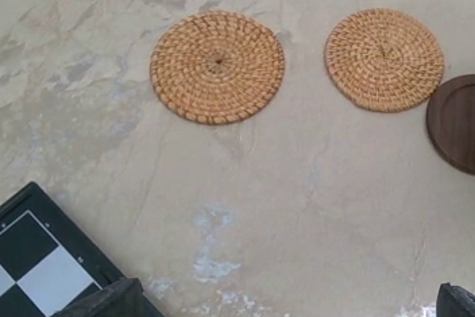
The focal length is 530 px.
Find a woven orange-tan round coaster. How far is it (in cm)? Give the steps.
Position in the image: (217, 66)
Opposite edges: (150, 67), (284, 67)
Size in the image = 284 - 150 = 134 px
True size ≈ 10.7 cm
Depth = focal length × true size / size in the image = 530 × 10.7 / 134 = 42.3 cm
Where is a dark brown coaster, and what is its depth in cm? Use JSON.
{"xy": [466, 100], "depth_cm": 42.2}
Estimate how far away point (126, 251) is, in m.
0.371
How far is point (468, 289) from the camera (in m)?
0.374
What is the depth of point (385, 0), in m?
0.461
